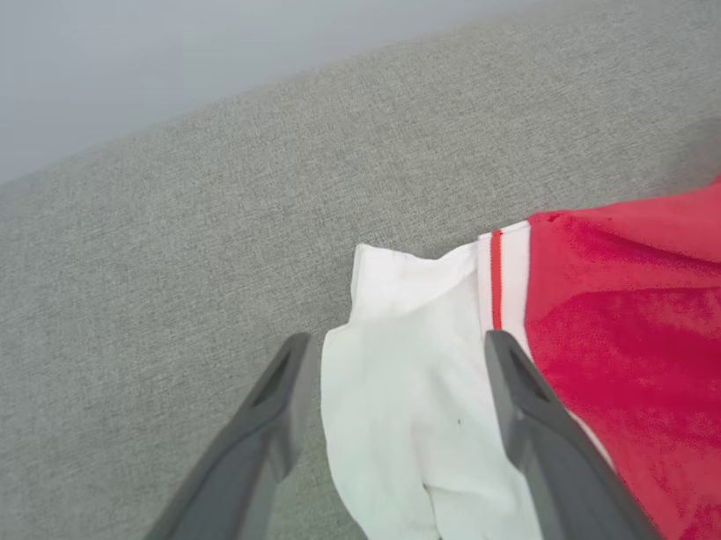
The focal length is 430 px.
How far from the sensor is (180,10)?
332 mm

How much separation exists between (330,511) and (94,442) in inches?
4.18

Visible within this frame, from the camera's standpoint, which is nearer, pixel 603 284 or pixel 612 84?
pixel 603 284

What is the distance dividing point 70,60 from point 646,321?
1.362 feet

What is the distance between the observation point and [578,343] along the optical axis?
0.491 ft

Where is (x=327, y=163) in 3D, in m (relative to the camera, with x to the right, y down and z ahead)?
(-0.017, -0.055, 0.224)

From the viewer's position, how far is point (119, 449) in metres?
0.188

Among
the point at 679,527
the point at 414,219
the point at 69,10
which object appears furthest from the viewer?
the point at 69,10

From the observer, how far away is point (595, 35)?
22.9 cm

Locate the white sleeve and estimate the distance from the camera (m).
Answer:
(391,426), 0.151 m

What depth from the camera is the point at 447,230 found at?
0.195m

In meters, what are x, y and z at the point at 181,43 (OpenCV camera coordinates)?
(-0.141, -0.180, 0.354)

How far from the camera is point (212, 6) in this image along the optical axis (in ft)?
1.105

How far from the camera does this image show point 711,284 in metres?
0.128

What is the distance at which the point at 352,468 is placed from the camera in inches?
5.93

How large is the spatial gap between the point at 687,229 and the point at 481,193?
9.0cm

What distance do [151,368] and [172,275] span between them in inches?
1.71

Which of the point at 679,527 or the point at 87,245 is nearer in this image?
the point at 679,527
